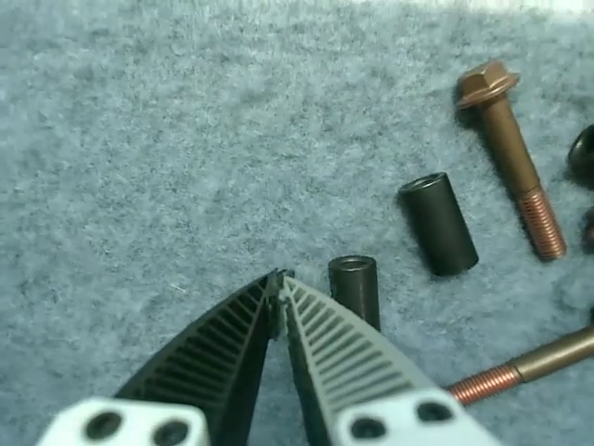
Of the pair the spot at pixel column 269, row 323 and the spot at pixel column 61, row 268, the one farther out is the spot at pixel column 61, row 268.
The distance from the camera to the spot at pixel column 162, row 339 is 173 millimetres.
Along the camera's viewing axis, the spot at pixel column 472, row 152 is 153 millimetres out.
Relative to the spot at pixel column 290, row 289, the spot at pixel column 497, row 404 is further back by 47 millimetres.
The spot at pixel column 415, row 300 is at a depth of 164 millimetres.
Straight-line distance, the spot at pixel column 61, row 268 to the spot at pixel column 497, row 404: 185 millimetres.
